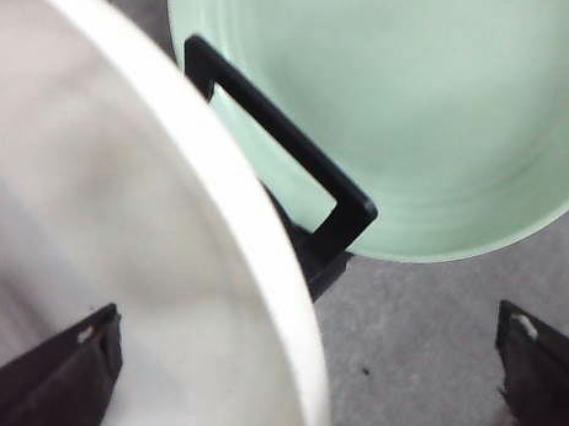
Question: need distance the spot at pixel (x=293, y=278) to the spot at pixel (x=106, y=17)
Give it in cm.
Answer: 5.7 cm

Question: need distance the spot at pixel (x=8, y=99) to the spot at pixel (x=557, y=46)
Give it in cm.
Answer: 18.9 cm

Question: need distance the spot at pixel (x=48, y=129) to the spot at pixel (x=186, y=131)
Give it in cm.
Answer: 9.0 cm

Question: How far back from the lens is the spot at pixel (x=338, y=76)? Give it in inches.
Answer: 10.2 in

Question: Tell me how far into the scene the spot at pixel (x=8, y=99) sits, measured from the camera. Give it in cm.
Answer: 16.8 cm

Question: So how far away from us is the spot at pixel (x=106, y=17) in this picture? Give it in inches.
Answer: 3.8 in

